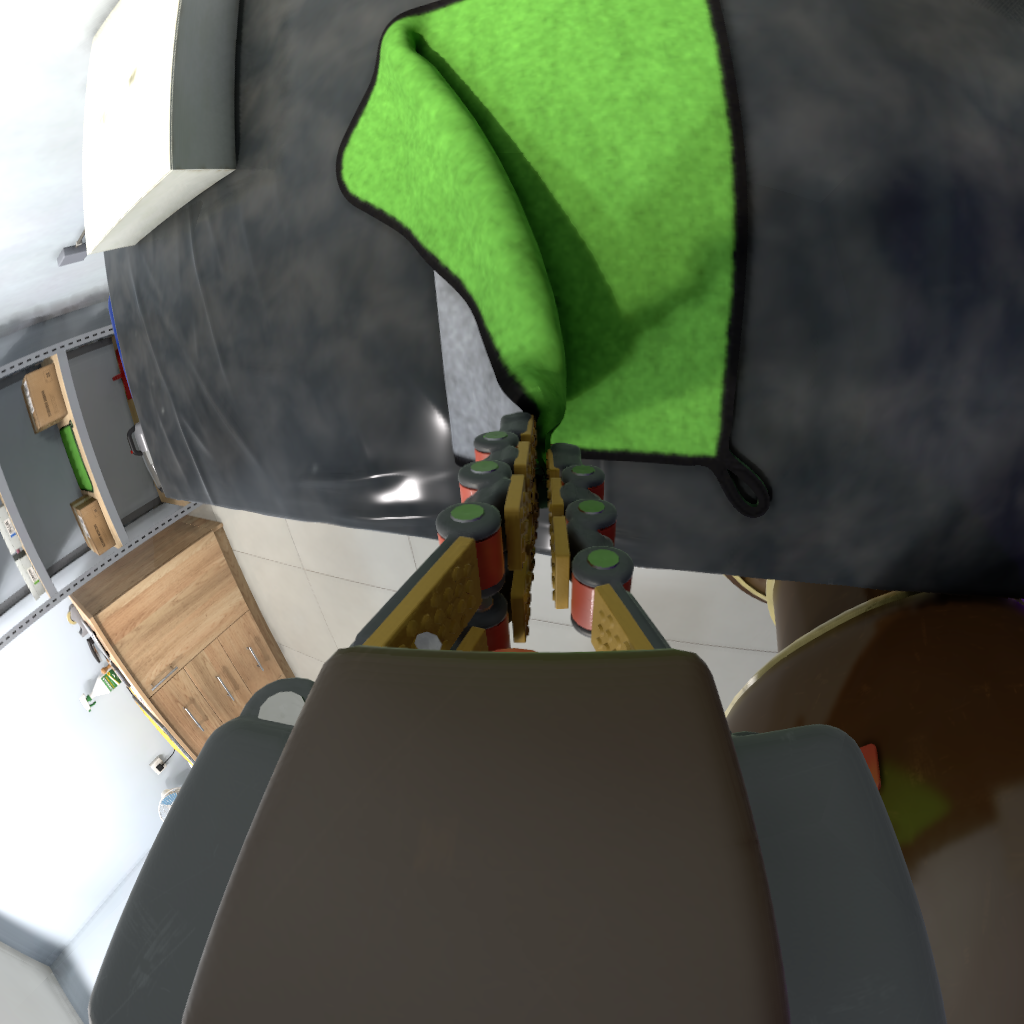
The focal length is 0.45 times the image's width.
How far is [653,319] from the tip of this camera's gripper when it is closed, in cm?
10.8

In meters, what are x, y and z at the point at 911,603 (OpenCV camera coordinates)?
(0.266, 0.061, 0.218)

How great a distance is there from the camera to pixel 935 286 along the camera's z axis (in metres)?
0.134

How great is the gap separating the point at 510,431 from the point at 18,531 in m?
1.949

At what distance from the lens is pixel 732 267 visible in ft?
0.574

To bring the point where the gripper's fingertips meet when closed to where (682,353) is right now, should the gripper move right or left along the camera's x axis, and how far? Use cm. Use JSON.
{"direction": "right", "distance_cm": 7.3}

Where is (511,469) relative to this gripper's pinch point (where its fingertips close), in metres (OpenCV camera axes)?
(-0.011, -0.002, -0.036)

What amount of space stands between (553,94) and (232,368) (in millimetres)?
333

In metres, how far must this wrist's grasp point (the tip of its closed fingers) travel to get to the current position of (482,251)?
0.110

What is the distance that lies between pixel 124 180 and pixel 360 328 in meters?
0.285

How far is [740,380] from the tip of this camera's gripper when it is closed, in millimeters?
122

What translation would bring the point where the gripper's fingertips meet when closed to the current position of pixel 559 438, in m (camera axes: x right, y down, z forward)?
(0.016, -0.031, 0.086)

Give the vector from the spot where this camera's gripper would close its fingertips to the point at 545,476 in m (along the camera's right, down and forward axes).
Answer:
(0.002, -0.003, 0.011)

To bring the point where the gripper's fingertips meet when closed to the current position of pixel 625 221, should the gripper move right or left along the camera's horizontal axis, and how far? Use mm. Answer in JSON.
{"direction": "right", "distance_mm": 43}

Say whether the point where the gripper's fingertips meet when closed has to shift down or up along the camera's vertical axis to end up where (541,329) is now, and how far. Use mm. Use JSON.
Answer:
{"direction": "up", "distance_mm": 61}

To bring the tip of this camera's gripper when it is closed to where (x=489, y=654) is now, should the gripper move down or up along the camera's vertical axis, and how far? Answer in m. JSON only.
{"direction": "down", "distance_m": 0.021}

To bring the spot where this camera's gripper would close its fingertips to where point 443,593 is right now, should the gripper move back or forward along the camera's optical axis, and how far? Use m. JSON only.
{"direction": "back", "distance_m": 0.083}

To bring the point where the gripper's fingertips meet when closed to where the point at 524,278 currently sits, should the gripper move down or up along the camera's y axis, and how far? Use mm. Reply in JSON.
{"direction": "up", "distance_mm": 84}

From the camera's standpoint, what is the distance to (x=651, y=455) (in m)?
0.237

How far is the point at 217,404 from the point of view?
0.368 meters
